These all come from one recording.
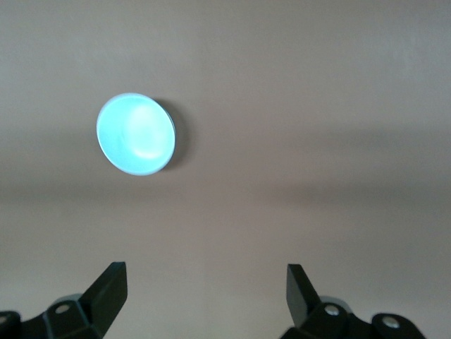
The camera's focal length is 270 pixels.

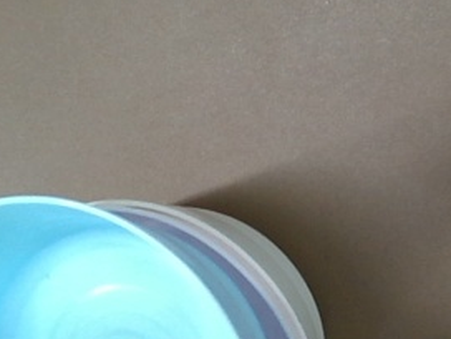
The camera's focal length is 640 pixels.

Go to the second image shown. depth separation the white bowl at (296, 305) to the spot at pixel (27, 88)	6 cm
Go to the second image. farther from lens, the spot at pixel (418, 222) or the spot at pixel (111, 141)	the spot at pixel (111, 141)
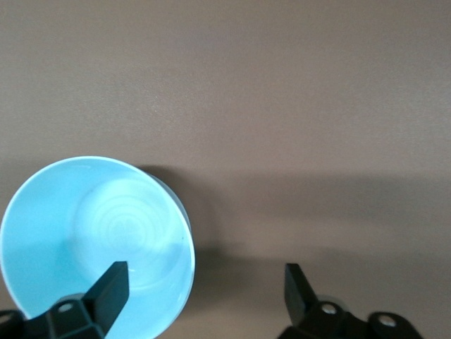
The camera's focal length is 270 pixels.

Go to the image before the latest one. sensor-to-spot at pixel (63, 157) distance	26 cm
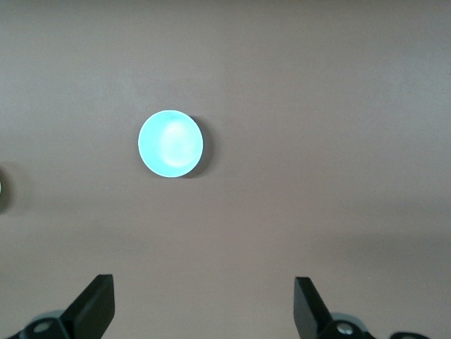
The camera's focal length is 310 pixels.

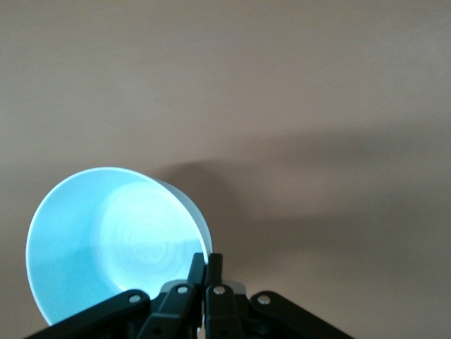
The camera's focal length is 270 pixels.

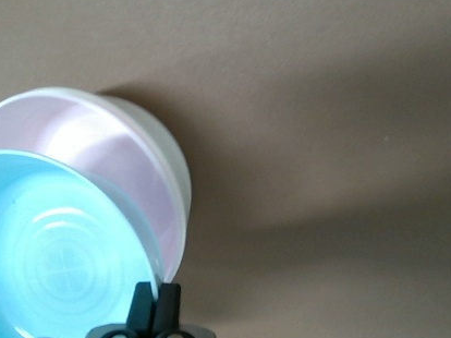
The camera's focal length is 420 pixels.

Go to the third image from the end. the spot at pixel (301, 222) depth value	58 cm
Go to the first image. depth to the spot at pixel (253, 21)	39 cm
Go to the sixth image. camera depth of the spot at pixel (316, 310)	24 cm
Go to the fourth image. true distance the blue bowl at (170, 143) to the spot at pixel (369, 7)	43 cm
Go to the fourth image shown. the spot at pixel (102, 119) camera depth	61 cm
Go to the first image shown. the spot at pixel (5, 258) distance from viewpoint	56 cm
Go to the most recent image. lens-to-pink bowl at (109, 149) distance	22 cm
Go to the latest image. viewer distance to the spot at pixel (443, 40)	19 cm
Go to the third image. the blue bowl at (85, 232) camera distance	20 cm
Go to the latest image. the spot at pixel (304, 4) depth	19 cm
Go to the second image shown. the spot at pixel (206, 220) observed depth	20 cm
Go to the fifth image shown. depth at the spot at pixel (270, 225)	24 cm
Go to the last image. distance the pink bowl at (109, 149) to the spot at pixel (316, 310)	14 cm
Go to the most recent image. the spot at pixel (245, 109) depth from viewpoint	21 cm
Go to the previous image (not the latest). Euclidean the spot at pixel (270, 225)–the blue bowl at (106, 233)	13 cm
